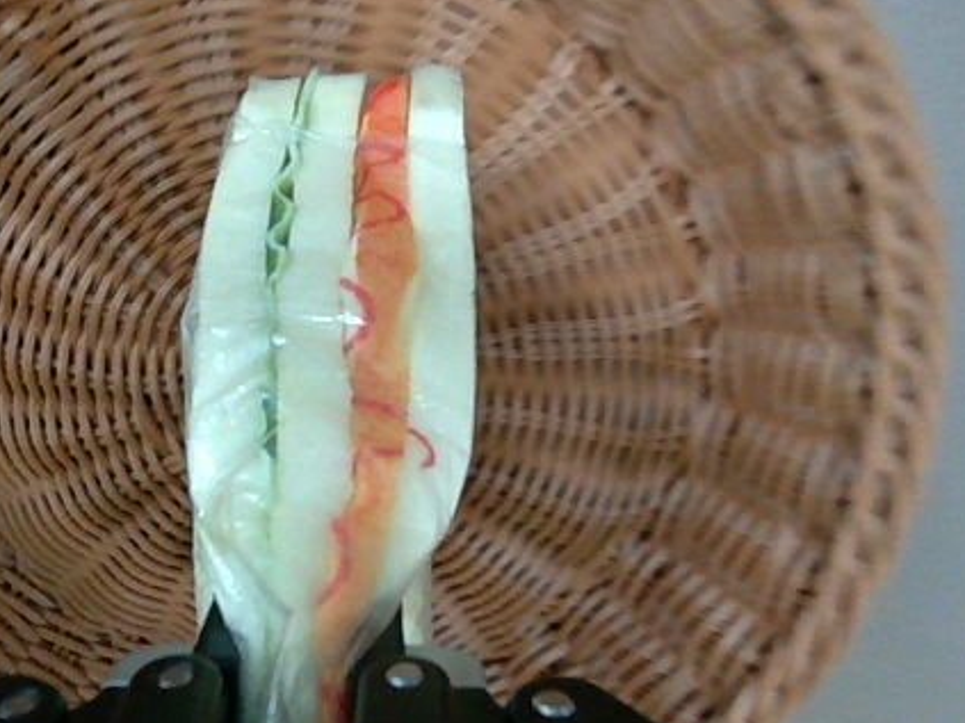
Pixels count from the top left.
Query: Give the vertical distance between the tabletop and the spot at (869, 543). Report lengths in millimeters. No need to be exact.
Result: 53 mm
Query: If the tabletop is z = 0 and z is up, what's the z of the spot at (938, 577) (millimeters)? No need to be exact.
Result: 0 mm
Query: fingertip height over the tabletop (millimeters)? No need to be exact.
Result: 96 mm
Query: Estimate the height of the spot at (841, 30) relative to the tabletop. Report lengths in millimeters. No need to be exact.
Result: 53 mm
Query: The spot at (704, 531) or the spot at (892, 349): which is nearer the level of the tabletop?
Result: The spot at (704, 531)
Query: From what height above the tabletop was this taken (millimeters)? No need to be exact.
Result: 235 mm
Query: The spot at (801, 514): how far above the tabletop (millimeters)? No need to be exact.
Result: 42 mm
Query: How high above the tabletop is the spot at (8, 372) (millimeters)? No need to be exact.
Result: 17 mm
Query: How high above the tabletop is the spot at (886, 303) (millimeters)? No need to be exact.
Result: 52 mm
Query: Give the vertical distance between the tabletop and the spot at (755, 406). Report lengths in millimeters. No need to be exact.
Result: 26 mm
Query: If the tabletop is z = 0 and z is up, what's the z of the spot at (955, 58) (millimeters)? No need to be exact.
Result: 0 mm
